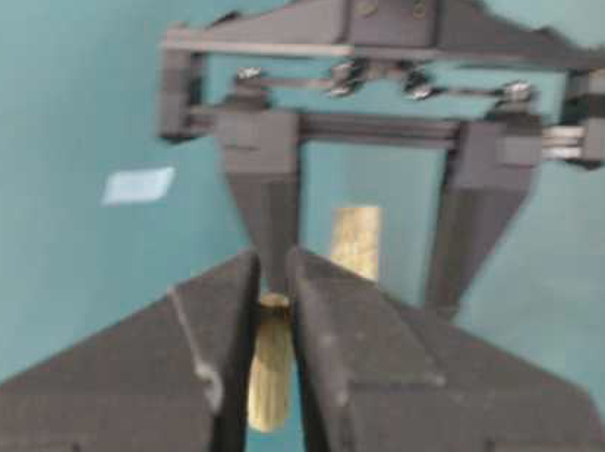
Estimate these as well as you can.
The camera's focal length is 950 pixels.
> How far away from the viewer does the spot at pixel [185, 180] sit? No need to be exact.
43 cm
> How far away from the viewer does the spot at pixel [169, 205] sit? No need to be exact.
42 cm
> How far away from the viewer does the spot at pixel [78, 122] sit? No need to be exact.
45 cm
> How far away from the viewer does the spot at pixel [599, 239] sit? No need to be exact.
42 cm
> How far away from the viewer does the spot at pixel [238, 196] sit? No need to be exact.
32 cm
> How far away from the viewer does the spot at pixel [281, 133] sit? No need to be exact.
32 cm
